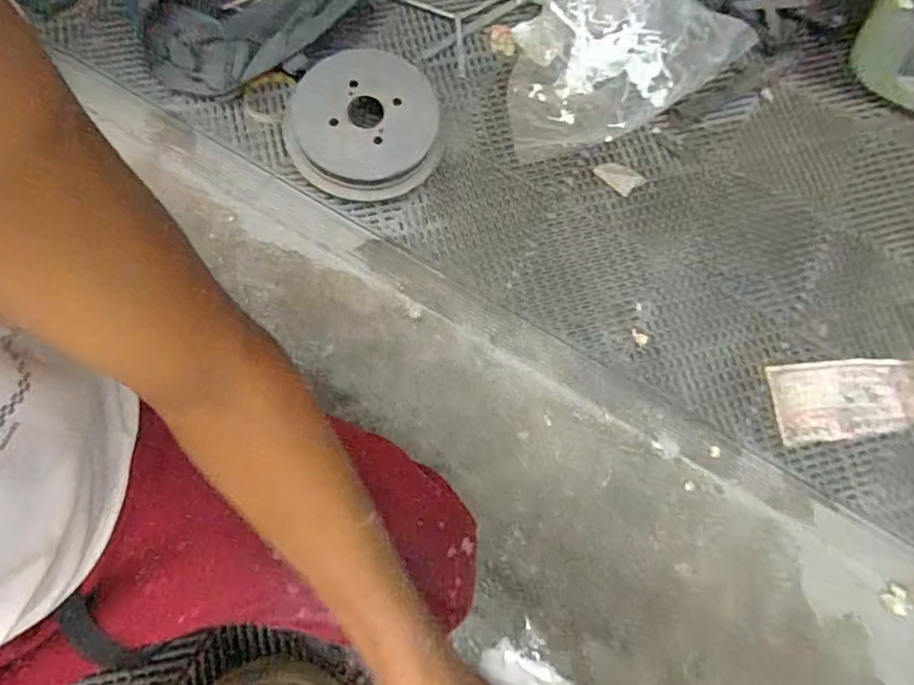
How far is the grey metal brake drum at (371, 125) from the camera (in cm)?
90.1
